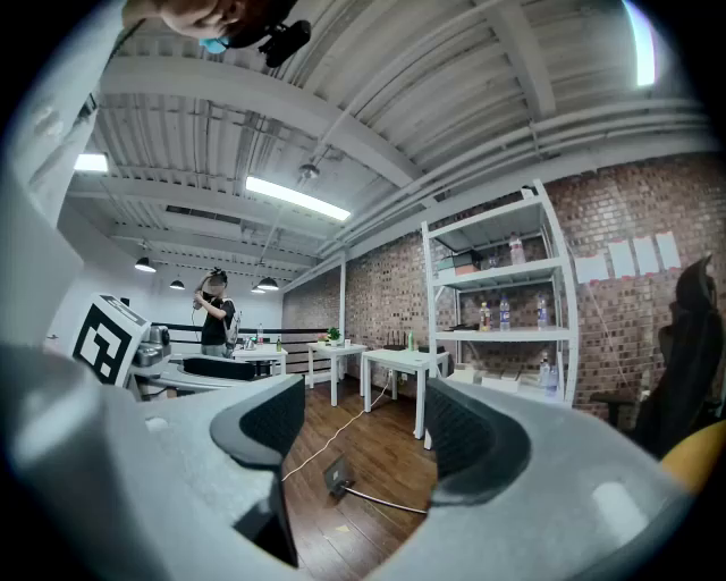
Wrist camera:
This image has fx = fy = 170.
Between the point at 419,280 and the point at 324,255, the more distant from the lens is the point at 324,255.
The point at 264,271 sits 5.16 meters from the camera.
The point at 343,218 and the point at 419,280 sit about 1.20 meters from each other.
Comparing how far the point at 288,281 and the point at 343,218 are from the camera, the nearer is the point at 343,218.
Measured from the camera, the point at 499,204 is 1.42 meters away.
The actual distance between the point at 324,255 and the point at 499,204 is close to 3.08 meters.
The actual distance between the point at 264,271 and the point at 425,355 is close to 5.43 meters.
